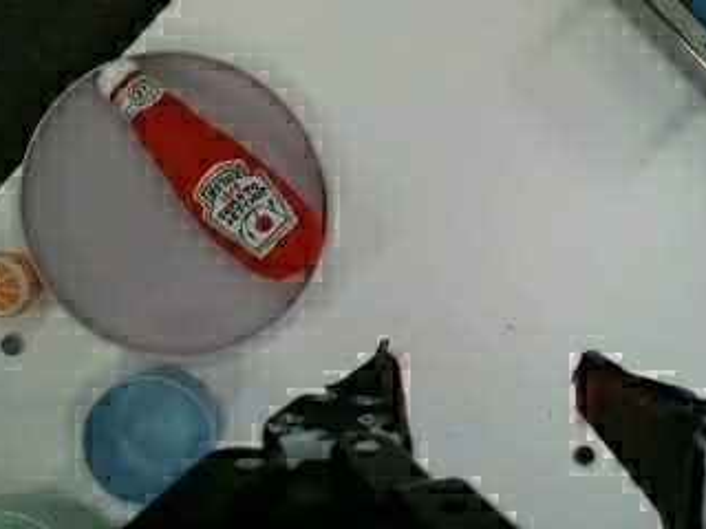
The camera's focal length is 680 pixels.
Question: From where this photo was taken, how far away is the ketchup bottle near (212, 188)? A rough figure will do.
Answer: 523 mm.

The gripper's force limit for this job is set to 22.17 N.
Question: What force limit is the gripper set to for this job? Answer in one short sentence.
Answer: The gripper's force limit is set to 22.17 N.

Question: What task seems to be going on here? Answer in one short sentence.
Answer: A robot gripper seems to be moving toy food and dishes around on a white surface.

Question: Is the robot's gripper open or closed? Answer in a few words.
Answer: It is open.

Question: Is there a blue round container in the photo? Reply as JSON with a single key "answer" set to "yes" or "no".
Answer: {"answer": "yes"}

